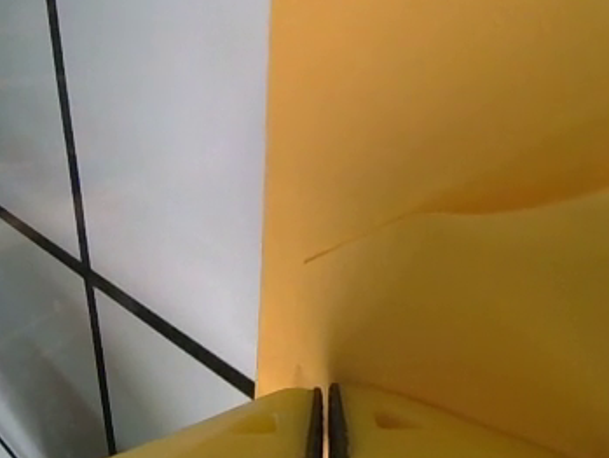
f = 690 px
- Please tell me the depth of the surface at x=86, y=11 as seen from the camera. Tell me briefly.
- The depth of the surface at x=86, y=11 is 4.5 inches.
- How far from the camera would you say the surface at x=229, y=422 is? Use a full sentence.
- Judging by eye, the surface at x=229, y=422 is 3.2 inches from the camera.
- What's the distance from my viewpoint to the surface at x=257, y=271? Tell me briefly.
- The depth of the surface at x=257, y=271 is 4.0 inches.
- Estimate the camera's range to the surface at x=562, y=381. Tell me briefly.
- The surface at x=562, y=381 sits 2.7 inches from the camera.
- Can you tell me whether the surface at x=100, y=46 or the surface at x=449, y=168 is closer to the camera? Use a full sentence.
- For the surface at x=100, y=46 versus the surface at x=449, y=168, closer to the camera is the surface at x=449, y=168.
